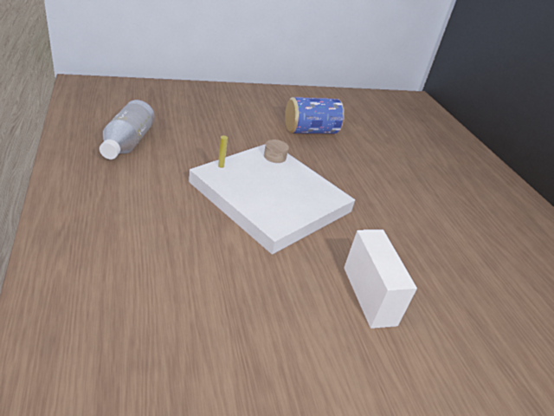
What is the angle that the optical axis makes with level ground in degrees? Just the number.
37

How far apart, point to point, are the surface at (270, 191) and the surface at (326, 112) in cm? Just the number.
28.0

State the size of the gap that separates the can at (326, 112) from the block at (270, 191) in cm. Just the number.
8.6

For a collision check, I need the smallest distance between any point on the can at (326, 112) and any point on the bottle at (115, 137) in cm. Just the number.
27.6

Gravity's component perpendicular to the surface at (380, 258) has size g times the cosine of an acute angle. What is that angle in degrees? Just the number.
0

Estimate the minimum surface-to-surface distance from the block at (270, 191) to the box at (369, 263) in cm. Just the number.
8.2

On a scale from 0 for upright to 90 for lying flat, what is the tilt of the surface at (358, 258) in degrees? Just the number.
0

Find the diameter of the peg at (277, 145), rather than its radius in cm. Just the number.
4.3

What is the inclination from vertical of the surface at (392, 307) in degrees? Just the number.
0

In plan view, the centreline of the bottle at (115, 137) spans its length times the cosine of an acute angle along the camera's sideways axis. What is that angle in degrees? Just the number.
82

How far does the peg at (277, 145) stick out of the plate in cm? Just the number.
2.4

